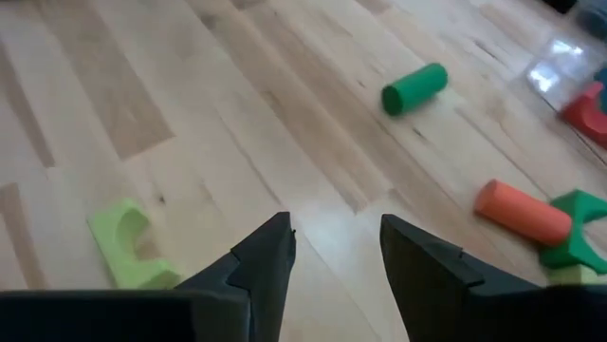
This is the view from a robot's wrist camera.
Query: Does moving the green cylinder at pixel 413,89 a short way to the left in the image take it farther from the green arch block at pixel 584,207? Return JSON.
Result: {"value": "yes"}
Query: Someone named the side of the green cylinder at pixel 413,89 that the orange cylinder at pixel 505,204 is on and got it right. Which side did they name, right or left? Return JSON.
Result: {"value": "right"}
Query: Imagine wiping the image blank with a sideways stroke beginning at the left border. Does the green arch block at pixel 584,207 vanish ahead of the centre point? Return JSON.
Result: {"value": "no"}
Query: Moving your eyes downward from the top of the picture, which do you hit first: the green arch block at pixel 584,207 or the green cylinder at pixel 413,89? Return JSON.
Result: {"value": "the green cylinder"}
